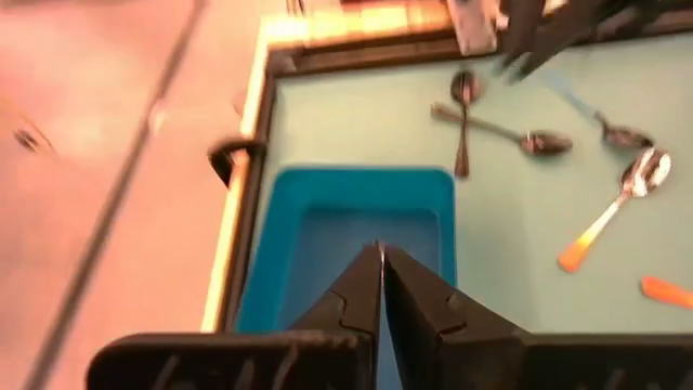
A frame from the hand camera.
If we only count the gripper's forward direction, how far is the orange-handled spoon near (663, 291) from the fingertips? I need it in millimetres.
174
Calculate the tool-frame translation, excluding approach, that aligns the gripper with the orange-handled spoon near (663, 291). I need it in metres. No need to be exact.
right 0.28, then down 0.13
